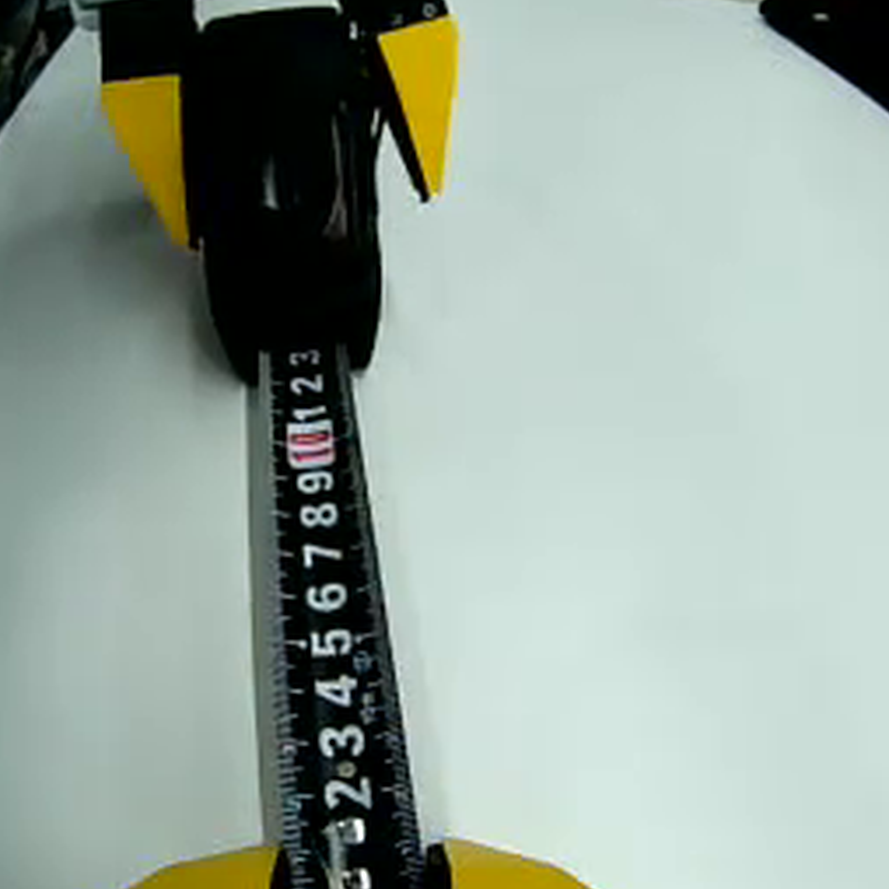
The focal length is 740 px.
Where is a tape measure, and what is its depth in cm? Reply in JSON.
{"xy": [348, 834], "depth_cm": 11.5}
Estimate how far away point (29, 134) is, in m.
0.30
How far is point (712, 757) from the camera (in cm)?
13.0
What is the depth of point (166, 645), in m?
0.15
